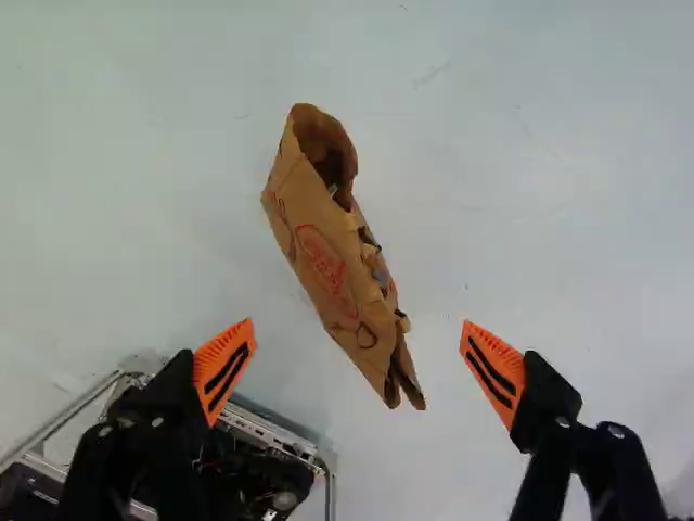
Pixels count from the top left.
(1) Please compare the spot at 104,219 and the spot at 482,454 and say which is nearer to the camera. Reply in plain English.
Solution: In the depth comparison of the spot at 104,219 and the spot at 482,454, the closer one is the spot at 104,219.
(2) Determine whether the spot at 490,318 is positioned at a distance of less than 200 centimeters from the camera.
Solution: Yes.
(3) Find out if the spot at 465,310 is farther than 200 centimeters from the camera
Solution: No.
